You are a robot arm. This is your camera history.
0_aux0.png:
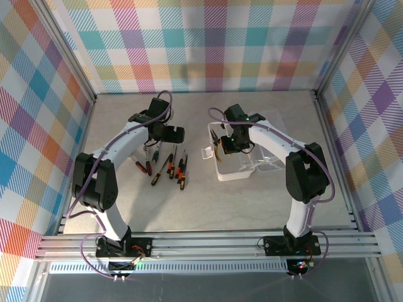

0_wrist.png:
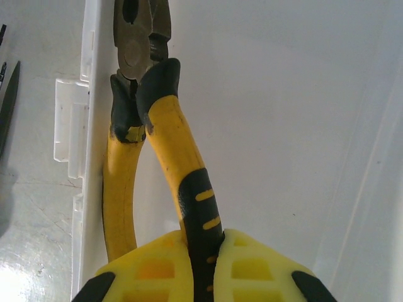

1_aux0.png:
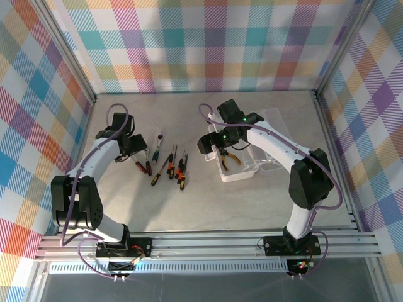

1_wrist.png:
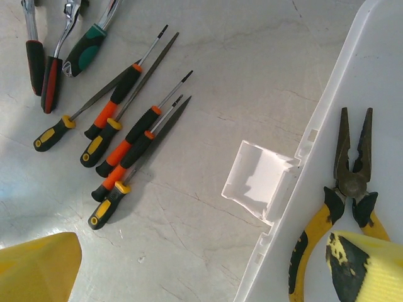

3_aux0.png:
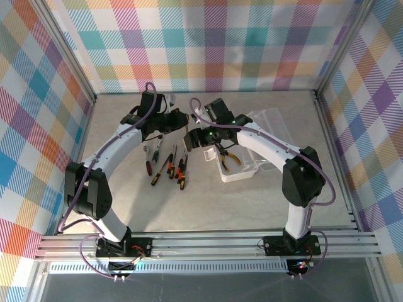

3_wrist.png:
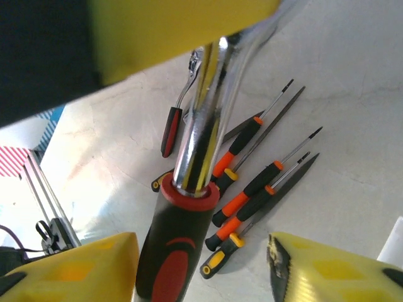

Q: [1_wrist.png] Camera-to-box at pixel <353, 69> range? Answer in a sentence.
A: Relative to the camera, the box at pixel <353, 69> sits at a depth of 19.5 centimetres.
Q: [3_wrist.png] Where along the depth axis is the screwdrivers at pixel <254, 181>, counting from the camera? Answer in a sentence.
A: Looking through the camera, the screwdrivers at pixel <254, 181> are about 24.9 centimetres away.
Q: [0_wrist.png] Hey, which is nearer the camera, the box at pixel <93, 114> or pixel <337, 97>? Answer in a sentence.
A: The box at pixel <93, 114> and pixel <337, 97> differ in depth, and the closer of them is the box at pixel <93, 114>.
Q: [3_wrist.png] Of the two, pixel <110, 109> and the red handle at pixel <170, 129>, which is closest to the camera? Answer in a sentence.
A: Out of pixel <110, 109> and the red handle at pixel <170, 129>, closest to the camera is the red handle at pixel <170, 129>.
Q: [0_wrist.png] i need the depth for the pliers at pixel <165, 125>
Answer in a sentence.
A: The pliers at pixel <165, 125> lie at roughly 7.9 centimetres from the camera.
